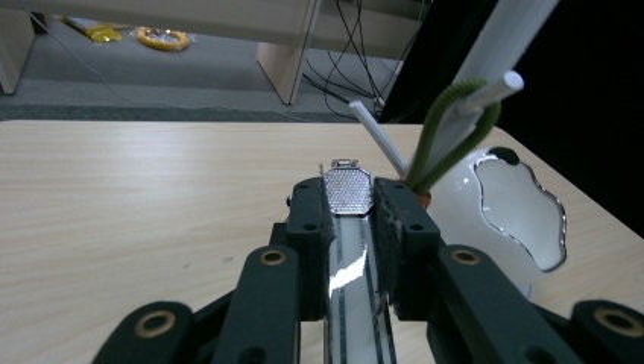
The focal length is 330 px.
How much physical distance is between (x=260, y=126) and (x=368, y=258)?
0.374 meters

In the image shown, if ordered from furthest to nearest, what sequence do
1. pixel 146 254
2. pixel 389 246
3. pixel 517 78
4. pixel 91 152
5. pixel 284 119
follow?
1. pixel 284 119
2. pixel 91 152
3. pixel 146 254
4. pixel 517 78
5. pixel 389 246

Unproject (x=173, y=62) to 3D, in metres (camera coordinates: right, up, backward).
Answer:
(-0.827, 0.668, -1.833)

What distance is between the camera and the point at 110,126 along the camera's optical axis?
360 millimetres

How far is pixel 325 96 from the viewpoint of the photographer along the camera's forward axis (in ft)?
6.469

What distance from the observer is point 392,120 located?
60.57 inches

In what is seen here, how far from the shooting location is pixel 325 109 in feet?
6.070

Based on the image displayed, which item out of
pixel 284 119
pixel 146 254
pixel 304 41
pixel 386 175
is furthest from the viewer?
pixel 284 119

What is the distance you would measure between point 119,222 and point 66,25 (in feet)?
7.184

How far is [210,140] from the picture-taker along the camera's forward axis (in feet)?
1.275

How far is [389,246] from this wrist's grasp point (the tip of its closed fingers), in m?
0.032

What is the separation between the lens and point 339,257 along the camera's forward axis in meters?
0.091

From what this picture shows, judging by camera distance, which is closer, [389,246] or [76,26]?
[389,246]

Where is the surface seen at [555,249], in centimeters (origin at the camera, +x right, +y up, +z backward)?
(21.7, -6.3, -30.4)

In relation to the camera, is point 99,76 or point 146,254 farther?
point 99,76

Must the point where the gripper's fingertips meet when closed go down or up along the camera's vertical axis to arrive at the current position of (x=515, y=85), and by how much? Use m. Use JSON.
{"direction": "up", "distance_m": 0.040}

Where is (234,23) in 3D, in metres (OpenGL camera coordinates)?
(-0.369, 0.672, -1.387)

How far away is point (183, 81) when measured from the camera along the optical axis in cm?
171.8

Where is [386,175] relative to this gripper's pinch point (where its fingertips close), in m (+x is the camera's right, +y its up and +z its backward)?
(0.075, 0.017, -0.319)

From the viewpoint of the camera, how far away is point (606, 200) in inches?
41.15

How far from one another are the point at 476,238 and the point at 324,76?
184.5 centimetres

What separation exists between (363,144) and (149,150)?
0.275m

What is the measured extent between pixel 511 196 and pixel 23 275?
420 mm

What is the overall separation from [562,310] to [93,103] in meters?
1.681

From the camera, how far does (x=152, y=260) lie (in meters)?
0.257

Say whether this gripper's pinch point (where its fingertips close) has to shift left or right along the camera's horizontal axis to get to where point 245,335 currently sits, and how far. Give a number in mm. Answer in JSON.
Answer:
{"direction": "left", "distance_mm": 21}

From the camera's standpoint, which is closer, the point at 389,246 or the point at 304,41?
the point at 389,246
